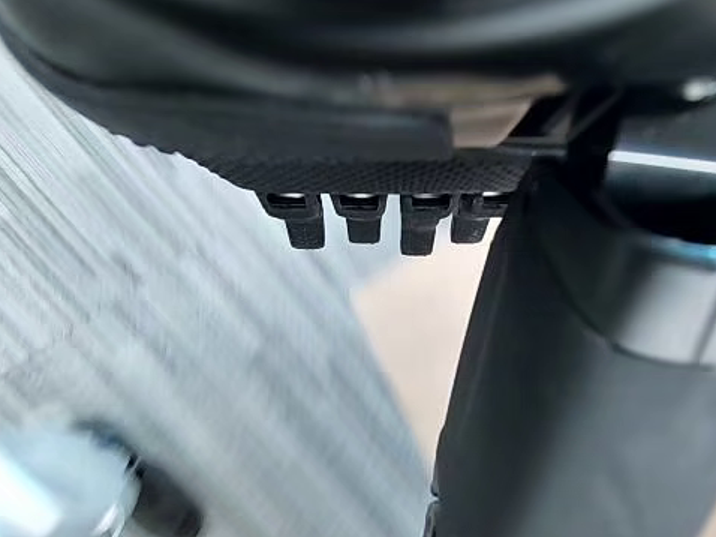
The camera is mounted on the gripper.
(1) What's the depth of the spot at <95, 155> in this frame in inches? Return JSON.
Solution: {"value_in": 24.0}
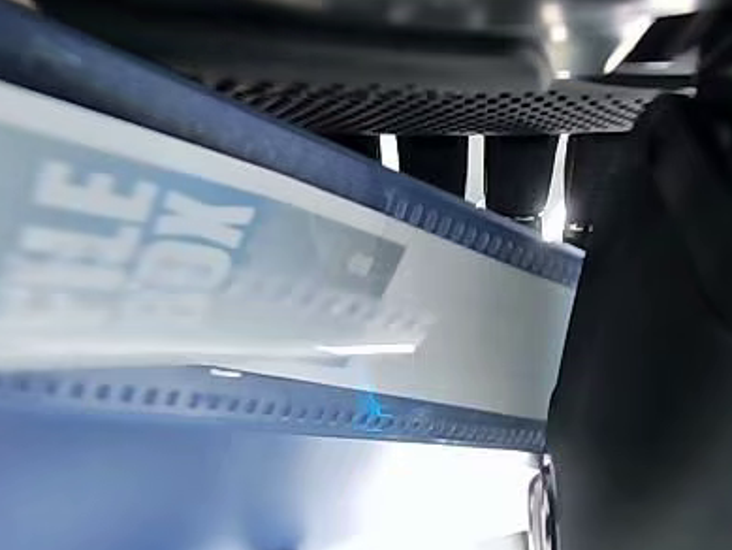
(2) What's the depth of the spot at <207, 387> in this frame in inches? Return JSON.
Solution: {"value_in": 2.8}
